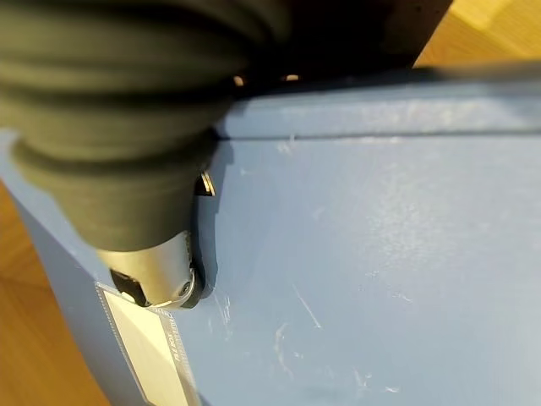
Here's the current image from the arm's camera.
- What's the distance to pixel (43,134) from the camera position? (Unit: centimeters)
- 6.1 centimeters
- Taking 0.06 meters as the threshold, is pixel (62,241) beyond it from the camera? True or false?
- True
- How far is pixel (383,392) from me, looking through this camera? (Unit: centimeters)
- 9.1 centimeters
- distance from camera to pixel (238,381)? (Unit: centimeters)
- 13.0 centimeters
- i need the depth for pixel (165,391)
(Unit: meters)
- 0.173 meters
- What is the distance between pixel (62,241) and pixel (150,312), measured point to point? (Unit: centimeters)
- 6.8 centimeters
